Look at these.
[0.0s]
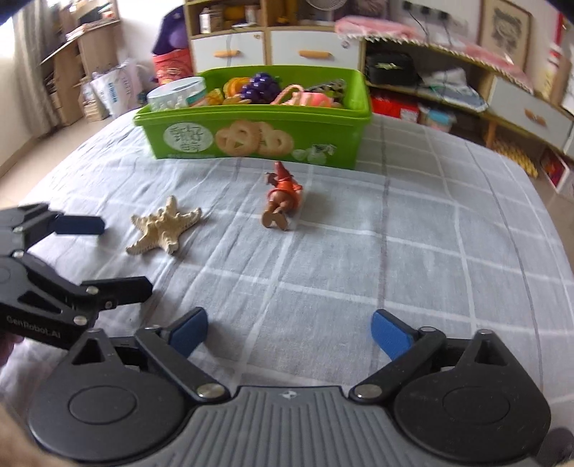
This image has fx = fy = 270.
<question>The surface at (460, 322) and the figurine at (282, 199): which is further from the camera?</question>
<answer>the figurine at (282, 199)</answer>
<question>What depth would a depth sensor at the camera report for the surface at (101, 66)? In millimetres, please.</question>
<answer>1162 mm</answer>
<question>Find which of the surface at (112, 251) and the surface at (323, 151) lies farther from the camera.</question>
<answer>the surface at (323, 151)</answer>
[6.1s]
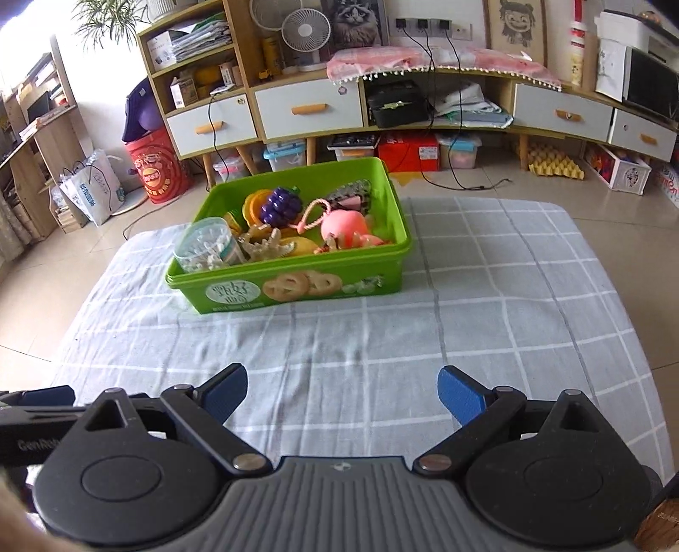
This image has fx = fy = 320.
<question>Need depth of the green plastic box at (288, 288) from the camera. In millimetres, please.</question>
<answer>311 mm</answer>
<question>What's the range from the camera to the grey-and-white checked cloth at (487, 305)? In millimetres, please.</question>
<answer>296 mm</answer>
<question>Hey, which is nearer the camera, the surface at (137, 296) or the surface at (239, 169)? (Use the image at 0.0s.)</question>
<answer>the surface at (137, 296)</answer>
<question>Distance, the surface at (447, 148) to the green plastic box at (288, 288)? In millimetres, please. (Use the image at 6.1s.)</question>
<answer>1013 mm</answer>
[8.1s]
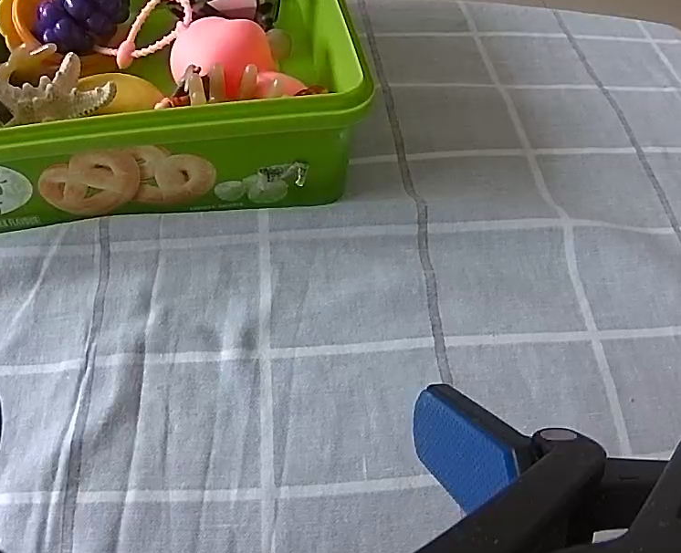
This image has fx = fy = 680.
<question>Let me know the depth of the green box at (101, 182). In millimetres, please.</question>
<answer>282 mm</answer>
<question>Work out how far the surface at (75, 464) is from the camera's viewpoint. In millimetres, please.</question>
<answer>233 mm</answer>
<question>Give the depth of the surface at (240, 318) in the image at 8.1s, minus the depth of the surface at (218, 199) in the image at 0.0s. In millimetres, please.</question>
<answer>50 mm</answer>
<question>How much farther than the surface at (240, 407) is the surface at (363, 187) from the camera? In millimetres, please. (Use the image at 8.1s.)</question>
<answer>72 mm</answer>
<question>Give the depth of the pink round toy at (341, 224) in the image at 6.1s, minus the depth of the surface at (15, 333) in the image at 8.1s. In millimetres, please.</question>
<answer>66 mm</answer>
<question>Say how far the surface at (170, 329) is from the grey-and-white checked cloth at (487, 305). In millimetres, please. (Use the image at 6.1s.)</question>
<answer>352 mm</answer>
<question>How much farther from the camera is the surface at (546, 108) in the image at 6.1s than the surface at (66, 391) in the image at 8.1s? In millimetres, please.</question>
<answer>566 mm</answer>
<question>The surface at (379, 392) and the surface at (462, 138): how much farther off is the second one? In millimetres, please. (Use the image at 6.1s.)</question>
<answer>760 mm</answer>
